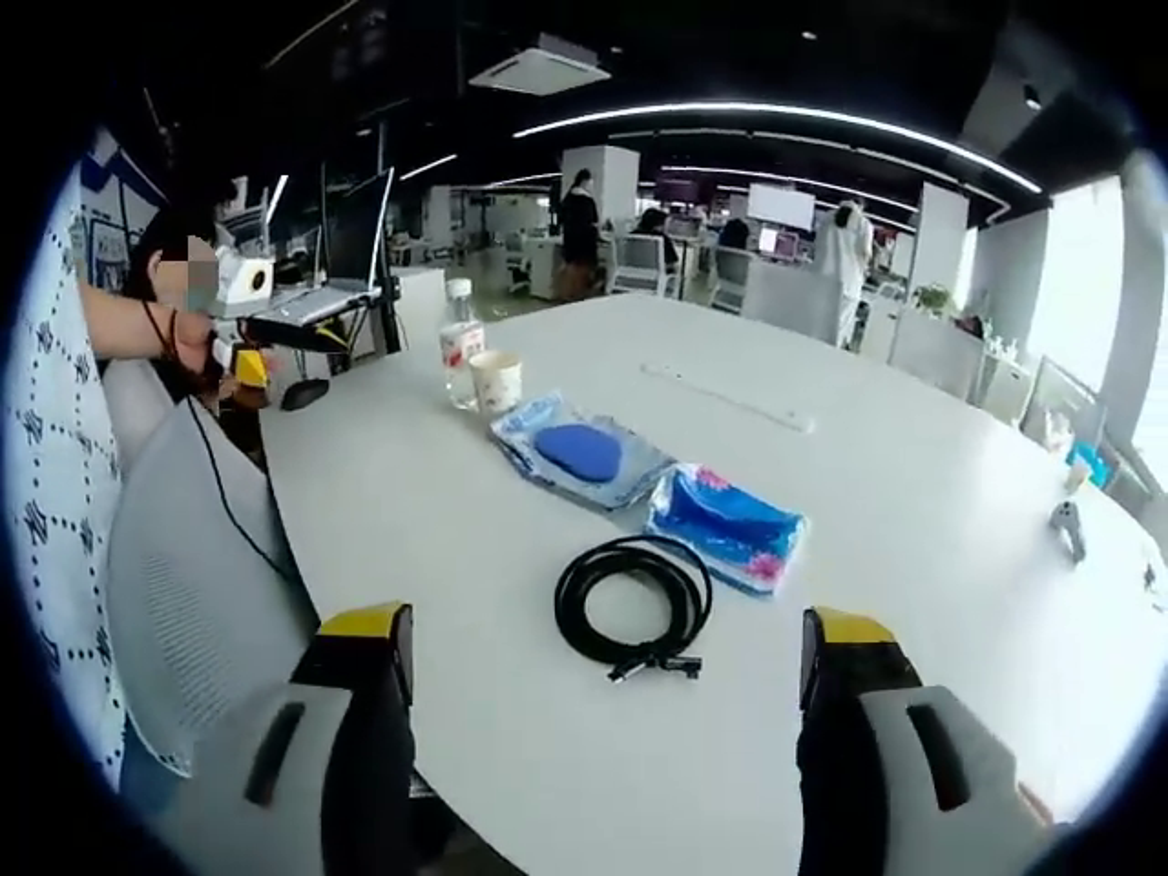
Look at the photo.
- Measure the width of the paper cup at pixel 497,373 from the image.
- around 2.3 in
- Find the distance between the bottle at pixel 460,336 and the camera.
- around 18.0 in
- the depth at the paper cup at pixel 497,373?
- around 17.1 in
